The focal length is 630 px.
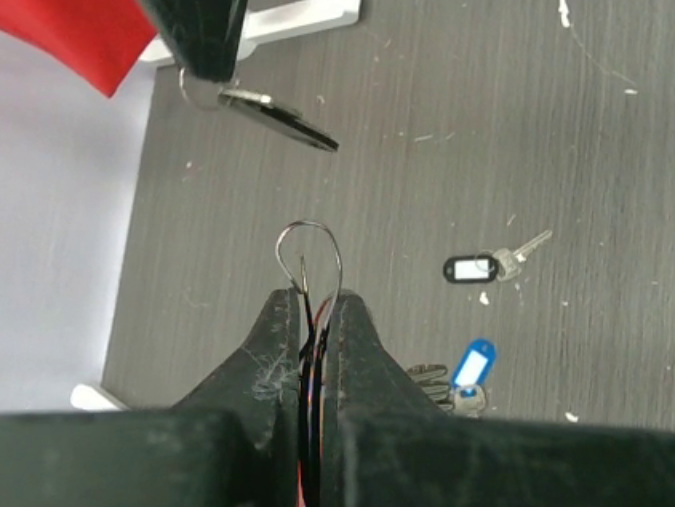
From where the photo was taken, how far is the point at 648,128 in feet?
1.432

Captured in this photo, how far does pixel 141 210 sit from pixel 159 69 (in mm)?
196

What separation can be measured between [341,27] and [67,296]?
0.473m

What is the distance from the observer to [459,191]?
52.1 centimetres

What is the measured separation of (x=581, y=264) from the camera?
452mm

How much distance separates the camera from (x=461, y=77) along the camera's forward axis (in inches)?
21.08

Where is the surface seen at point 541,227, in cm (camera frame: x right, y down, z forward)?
(15.3, -1.9, 47.4)

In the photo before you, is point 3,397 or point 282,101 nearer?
point 282,101

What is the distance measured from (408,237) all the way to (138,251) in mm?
403

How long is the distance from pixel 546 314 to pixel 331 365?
0.395 meters

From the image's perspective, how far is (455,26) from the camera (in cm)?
54.8

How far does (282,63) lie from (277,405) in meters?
0.642

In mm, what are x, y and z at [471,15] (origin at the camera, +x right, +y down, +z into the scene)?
(116, -207, 539)

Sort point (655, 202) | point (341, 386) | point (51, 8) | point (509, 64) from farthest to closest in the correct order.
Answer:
1. point (51, 8)
2. point (509, 64)
3. point (655, 202)
4. point (341, 386)

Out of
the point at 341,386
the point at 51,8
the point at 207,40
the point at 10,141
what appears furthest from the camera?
the point at 10,141

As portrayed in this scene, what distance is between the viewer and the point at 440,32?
55.6 cm

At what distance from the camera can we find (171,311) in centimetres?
73.5

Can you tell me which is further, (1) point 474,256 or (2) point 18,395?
(2) point 18,395

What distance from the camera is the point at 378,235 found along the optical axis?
56.5 cm

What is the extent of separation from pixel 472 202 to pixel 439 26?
0.555 ft

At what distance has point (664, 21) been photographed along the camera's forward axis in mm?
440

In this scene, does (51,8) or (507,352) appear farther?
(51,8)

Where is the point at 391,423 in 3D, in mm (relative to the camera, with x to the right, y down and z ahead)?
(3, 10, 36)
